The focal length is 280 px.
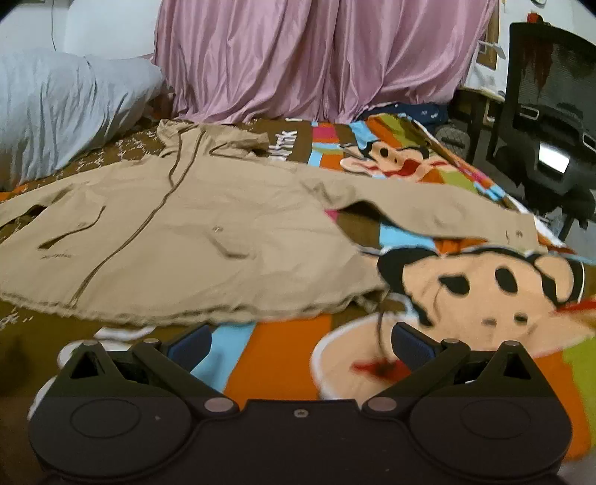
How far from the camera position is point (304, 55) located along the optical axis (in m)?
1.04

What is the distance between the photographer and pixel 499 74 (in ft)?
3.51

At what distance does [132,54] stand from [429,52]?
5.332ft

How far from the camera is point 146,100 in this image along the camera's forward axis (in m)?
0.84

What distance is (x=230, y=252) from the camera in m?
0.31

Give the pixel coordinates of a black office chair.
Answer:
(551, 111)

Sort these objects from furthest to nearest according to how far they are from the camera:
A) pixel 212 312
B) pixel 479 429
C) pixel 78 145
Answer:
pixel 78 145 → pixel 212 312 → pixel 479 429

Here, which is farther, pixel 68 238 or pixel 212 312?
pixel 68 238

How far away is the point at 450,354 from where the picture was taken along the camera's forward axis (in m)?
0.08

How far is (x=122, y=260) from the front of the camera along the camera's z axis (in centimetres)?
27.6

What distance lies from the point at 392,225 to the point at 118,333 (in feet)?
1.26

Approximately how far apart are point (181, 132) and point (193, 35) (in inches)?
32.65

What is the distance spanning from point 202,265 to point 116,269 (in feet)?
0.33

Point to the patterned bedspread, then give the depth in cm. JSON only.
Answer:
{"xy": [484, 291], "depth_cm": 24.2}

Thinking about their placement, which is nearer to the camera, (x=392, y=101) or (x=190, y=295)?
(x=190, y=295)

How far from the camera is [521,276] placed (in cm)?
25.1

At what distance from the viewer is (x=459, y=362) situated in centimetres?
7.1

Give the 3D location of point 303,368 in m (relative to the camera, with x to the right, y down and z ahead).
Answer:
(0.001, 0.072, 0.173)

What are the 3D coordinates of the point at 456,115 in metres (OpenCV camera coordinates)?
(0.770, -0.703, 1.091)
